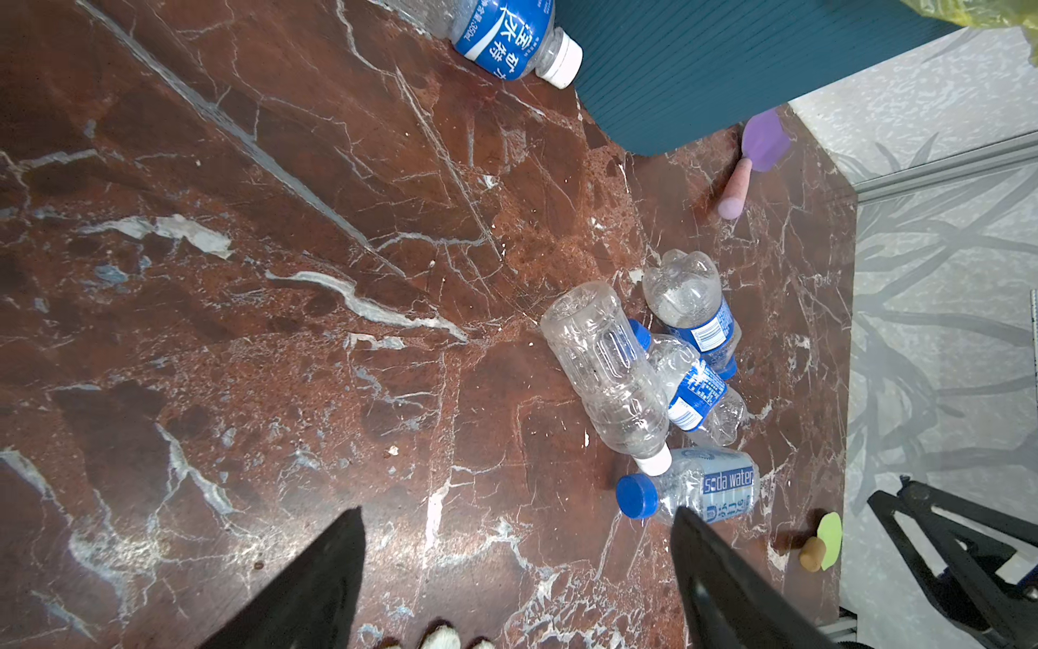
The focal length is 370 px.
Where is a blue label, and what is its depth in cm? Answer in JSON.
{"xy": [700, 388], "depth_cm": 33.7}
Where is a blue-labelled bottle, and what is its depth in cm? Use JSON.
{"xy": [711, 478], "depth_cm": 32.2}
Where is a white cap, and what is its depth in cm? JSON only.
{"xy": [564, 68], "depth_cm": 27.5}
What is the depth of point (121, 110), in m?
0.178
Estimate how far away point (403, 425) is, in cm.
24.0
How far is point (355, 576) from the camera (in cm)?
8.9
